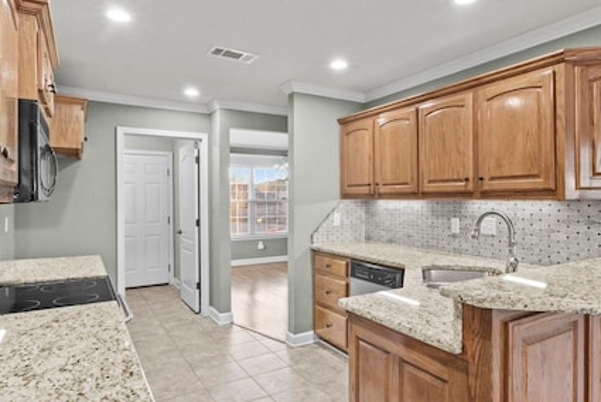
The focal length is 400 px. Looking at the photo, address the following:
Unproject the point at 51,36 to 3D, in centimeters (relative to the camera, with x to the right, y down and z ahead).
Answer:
(-127, -85, 217)

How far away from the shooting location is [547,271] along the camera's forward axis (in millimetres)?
1428

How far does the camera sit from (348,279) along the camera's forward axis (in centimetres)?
342

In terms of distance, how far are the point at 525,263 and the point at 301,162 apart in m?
2.10

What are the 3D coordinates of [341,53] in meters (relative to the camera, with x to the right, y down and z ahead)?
(0.32, -1.12, 3.03)

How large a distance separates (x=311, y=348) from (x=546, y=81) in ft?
9.56

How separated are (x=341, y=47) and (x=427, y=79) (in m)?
0.97

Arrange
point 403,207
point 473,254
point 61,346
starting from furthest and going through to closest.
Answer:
1. point 403,207
2. point 473,254
3. point 61,346

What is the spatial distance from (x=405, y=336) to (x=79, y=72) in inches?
139

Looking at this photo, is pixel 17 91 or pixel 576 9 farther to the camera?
pixel 576 9

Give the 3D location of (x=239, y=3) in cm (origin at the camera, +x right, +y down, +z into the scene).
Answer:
(-33, -111, 229)

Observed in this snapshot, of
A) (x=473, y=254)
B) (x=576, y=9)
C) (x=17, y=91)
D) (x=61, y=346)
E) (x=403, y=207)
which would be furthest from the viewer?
(x=403, y=207)

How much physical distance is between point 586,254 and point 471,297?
1.81 m

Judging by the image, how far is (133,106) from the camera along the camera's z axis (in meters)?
4.41

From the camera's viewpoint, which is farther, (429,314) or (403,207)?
(403,207)

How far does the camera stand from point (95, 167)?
13.9 feet

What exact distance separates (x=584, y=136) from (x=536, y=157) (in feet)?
0.86

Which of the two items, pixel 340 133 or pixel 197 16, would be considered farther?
pixel 340 133

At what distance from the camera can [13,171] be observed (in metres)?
1.44

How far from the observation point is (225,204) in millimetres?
4563

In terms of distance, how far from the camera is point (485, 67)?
2.93 metres

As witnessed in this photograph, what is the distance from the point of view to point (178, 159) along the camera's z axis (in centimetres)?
575

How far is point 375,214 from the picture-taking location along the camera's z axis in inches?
160
